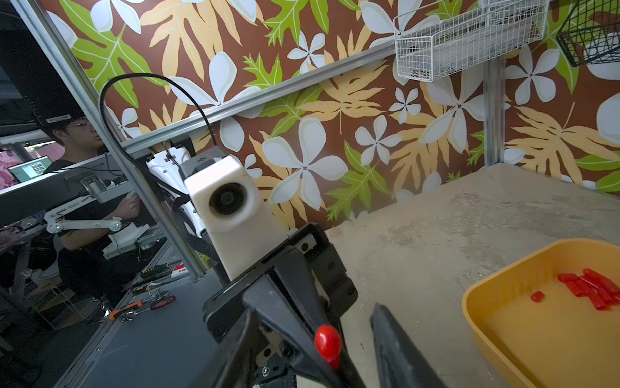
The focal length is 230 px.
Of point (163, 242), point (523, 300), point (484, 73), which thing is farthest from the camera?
point (163, 242)

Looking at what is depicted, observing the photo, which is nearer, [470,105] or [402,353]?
[402,353]

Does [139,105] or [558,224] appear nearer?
[558,224]

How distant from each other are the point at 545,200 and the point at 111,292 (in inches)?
75.22

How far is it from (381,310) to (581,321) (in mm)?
429

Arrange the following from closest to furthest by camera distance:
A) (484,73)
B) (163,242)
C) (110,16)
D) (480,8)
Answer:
(110,16) < (480,8) < (484,73) < (163,242)

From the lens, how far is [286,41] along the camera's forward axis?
560 millimetres

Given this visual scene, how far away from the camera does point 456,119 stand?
69.3cm

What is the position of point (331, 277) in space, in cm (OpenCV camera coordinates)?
(1.8, 6.3, 18.6)

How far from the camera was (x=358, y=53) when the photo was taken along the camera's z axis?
588 millimetres

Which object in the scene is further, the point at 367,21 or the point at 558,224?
the point at 367,21

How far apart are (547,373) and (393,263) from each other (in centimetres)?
26.2

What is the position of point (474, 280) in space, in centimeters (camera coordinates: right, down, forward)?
(30.3, 14.8, 41.3)

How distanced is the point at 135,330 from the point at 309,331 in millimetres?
744

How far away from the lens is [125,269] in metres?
1.23

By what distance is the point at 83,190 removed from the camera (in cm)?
74.3

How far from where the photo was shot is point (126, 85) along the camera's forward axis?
0.55m

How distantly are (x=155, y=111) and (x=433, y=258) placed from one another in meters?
0.74

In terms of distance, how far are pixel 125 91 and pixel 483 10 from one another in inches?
36.11

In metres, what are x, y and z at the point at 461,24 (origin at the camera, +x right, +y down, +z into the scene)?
(0.386, -0.402, 0.564)

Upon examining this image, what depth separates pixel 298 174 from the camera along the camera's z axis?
689mm

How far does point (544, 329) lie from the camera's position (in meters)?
0.32

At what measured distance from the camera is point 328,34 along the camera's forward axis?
1.851 feet
